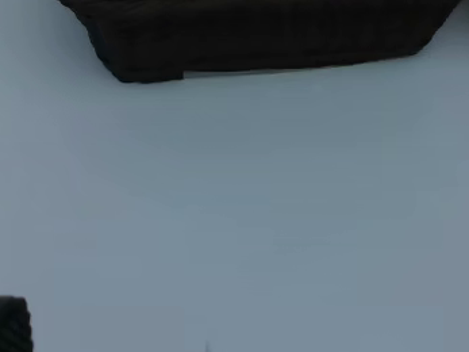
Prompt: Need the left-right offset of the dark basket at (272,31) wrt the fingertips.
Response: Left 0.4 cm.

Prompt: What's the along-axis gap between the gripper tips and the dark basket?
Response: Approx. 41.2 cm.

